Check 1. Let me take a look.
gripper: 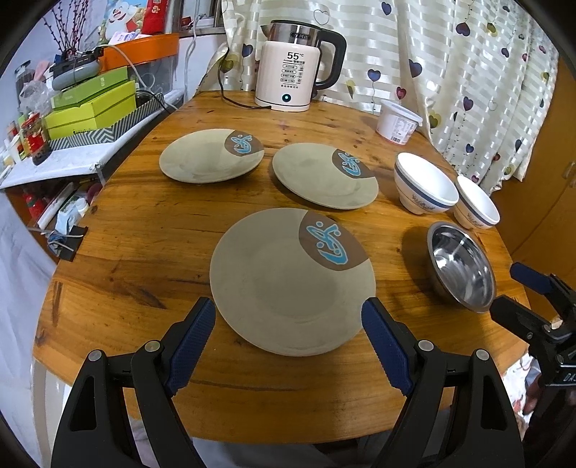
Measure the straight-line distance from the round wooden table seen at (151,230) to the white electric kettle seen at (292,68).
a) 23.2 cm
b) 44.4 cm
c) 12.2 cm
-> b
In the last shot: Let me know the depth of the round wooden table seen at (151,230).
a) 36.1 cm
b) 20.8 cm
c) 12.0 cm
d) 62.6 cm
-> b
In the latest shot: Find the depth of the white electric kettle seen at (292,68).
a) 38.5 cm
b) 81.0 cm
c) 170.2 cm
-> a
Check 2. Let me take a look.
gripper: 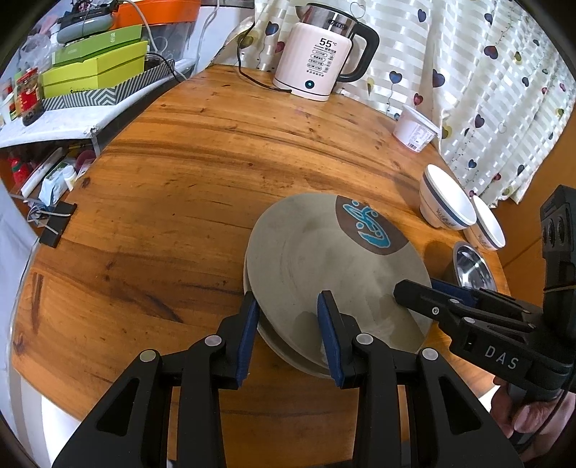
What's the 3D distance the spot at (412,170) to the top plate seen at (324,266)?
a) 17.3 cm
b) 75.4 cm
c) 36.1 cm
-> c
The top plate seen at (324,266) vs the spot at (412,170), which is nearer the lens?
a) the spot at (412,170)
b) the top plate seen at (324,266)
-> b
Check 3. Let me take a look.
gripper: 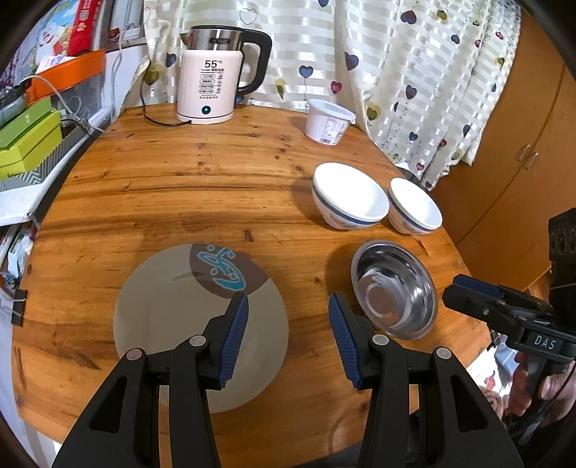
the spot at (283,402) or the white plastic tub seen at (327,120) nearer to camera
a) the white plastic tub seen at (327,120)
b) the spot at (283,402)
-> b
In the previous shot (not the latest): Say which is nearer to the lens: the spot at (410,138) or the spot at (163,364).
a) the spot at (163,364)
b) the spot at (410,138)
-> a
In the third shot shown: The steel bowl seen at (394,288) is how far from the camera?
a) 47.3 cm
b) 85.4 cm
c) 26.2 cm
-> c
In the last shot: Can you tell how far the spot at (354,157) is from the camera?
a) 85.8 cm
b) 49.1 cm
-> b
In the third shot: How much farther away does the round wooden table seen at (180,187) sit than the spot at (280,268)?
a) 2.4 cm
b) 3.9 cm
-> b
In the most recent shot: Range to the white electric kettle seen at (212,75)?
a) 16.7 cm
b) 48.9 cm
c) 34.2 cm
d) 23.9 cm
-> c
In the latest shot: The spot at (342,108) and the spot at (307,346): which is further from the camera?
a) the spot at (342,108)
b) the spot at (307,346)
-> a
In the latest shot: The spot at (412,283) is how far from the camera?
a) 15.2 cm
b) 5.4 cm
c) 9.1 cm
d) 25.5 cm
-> d
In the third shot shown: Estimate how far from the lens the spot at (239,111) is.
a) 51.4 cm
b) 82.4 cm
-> a
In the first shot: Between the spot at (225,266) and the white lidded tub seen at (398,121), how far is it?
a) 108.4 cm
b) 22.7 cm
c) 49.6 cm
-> c
